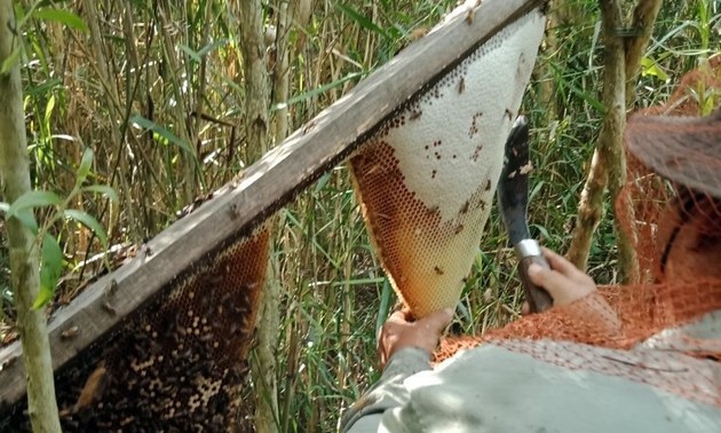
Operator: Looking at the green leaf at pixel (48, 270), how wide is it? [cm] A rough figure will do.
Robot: 2 centimeters
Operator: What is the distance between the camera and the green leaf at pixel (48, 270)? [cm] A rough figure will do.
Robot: 156 centimeters
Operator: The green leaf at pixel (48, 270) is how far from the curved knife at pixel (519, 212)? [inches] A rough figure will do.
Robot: 33 inches
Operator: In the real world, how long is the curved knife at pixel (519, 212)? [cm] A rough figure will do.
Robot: 29 centimeters
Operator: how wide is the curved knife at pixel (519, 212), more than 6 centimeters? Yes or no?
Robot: No
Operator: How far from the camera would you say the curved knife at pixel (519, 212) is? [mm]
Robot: 2175 millimeters
